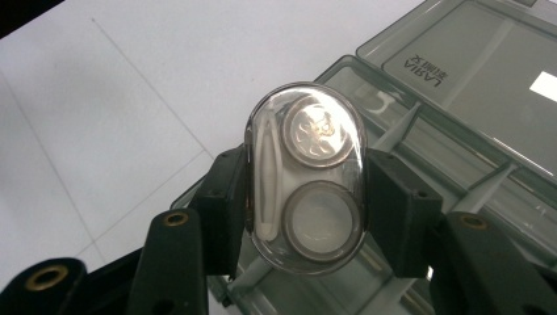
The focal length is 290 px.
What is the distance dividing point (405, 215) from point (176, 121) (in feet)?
0.594

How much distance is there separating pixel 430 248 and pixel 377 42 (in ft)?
0.590

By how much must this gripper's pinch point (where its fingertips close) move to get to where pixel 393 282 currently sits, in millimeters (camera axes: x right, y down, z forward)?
(51, 59, 35)

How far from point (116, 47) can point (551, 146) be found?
0.326m

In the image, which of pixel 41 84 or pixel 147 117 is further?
pixel 41 84

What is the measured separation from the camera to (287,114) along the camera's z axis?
81 mm

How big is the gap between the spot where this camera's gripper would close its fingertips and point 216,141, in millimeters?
102

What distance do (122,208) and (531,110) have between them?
0.267 metres

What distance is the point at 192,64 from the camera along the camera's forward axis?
9.04 inches

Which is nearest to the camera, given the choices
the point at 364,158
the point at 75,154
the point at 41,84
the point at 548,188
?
the point at 364,158

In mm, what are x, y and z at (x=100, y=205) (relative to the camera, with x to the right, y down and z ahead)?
(-120, 33, 192)

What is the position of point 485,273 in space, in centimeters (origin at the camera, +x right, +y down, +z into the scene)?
(3.7, 2.1, 5.0)

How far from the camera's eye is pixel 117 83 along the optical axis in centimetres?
23.4

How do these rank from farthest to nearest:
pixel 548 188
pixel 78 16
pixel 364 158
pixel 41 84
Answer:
pixel 78 16 → pixel 41 84 → pixel 548 188 → pixel 364 158

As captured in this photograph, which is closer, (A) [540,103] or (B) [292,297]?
(B) [292,297]

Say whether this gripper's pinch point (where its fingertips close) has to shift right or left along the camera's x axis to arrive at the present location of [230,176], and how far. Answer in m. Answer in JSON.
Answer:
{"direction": "left", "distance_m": 0.021}

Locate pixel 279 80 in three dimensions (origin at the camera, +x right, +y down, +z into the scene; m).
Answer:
(0.001, -0.056, 0.211)

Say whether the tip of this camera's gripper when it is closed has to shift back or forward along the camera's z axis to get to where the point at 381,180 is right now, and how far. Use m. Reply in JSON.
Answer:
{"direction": "back", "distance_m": 0.034}

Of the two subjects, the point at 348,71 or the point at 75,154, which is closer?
the point at 348,71

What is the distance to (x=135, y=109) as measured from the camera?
22.0 cm

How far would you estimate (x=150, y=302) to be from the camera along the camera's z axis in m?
0.045

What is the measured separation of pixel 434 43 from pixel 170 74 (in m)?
0.201

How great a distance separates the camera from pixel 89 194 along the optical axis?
7.73 inches

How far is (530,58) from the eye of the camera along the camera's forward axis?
0.620 ft

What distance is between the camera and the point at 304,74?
0.210m

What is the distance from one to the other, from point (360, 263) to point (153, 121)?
0.172 m

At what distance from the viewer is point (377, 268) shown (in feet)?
0.497
